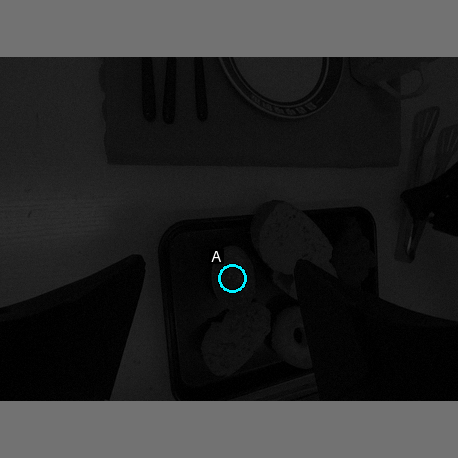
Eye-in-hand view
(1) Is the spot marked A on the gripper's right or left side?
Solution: Right
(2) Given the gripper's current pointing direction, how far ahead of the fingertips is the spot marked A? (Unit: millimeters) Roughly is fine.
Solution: Approx. 91 mm
